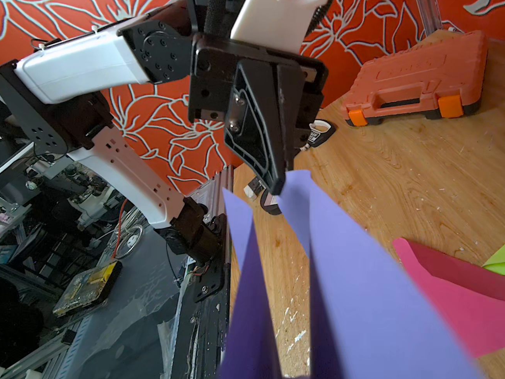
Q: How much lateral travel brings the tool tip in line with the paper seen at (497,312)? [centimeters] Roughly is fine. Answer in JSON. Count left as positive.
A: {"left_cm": -22}
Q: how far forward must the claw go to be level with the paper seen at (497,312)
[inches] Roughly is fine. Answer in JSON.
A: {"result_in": 5}
